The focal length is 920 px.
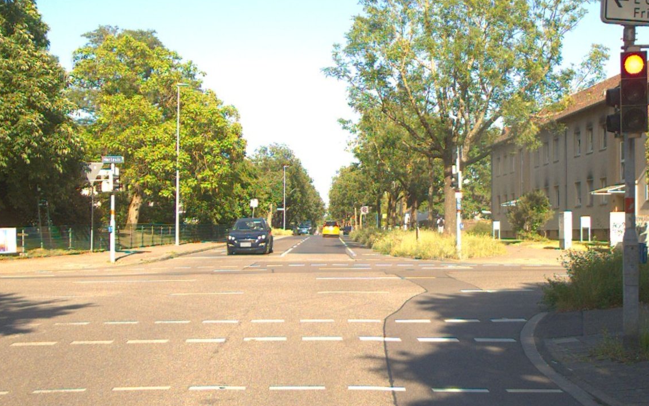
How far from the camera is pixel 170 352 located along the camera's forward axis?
10.4 m

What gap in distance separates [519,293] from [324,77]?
22756mm

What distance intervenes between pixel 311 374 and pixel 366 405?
149 cm

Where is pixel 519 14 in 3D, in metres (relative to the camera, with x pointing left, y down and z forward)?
(-7.24, -6.67, 34.03)

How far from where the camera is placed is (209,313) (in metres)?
14.4

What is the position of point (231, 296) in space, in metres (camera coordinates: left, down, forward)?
(1.78, 1.70, 17.70)

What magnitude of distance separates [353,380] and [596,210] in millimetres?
43843

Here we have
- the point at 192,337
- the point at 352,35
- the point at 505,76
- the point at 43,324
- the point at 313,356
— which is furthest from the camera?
the point at 352,35

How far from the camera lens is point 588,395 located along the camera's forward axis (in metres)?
7.89

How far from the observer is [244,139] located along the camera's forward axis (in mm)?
54828

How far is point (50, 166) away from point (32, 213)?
225 inches

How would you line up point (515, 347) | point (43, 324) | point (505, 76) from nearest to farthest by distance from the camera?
point (515, 347) < point (43, 324) < point (505, 76)

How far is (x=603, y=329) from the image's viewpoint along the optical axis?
38.1 feet

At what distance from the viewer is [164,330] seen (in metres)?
12.3

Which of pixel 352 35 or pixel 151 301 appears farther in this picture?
pixel 352 35

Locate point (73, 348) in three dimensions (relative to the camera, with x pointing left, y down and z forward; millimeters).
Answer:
(2944, 1626, 10881)

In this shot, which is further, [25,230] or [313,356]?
[25,230]

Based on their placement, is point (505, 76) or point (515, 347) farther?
point (505, 76)

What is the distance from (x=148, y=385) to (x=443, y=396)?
264 cm

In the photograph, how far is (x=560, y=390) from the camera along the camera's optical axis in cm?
803

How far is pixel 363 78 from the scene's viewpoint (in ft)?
131

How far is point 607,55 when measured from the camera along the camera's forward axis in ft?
123

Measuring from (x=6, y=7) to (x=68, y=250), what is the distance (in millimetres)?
8836
